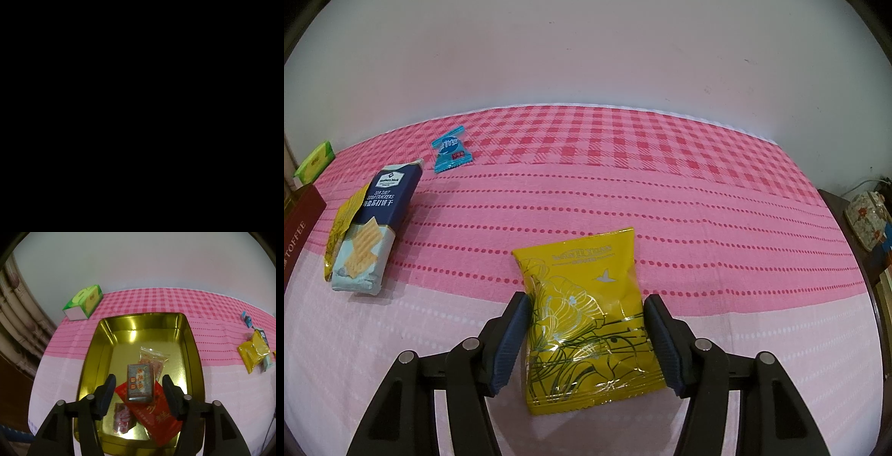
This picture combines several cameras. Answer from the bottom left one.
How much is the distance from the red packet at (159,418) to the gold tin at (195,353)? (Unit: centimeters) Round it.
approximately 11 cm
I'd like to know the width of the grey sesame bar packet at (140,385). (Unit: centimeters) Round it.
approximately 3 cm
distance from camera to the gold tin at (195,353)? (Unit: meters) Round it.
approximately 0.15 m
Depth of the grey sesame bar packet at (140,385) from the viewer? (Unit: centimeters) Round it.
approximately 12 cm
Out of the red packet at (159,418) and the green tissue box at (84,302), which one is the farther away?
the green tissue box
